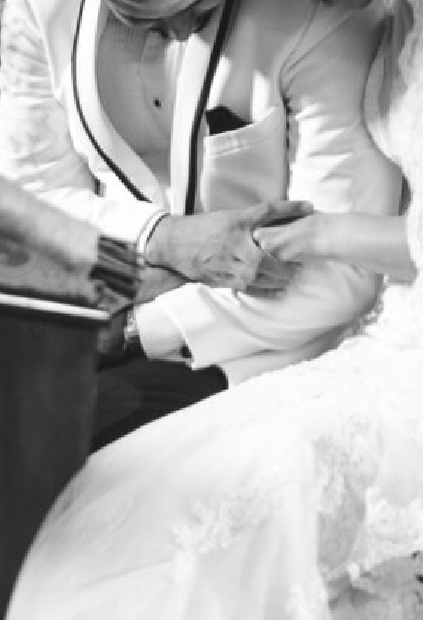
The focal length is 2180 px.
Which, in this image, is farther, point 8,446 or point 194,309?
point 194,309

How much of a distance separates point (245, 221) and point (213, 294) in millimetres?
169

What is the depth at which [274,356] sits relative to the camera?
291cm

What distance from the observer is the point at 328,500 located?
2477mm

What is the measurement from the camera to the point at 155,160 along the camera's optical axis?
3036mm

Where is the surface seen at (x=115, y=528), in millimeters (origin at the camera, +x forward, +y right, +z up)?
(2482, -109, -248)

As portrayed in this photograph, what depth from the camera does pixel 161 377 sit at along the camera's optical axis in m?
3.07

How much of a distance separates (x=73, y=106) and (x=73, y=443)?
1.12 meters

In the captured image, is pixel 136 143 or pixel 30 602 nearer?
pixel 30 602

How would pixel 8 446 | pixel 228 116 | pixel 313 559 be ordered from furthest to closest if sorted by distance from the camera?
pixel 228 116
pixel 313 559
pixel 8 446

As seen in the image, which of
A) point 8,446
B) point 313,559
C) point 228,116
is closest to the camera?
point 8,446

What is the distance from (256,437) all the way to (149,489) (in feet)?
0.46

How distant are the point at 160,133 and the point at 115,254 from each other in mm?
969

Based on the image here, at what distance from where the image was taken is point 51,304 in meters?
1.91

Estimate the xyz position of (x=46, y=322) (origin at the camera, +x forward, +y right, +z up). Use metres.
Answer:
(1.91, -0.14, -0.01)

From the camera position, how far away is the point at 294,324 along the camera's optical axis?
2.87 m

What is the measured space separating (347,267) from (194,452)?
0.43 m

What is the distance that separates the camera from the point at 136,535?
246 centimetres

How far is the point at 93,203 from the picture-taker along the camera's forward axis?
3009 millimetres

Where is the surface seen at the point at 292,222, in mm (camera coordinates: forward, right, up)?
(2753, 102, 110)

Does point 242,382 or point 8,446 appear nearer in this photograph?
point 8,446

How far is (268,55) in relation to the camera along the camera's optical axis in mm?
2826

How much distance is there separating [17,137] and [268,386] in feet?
2.10
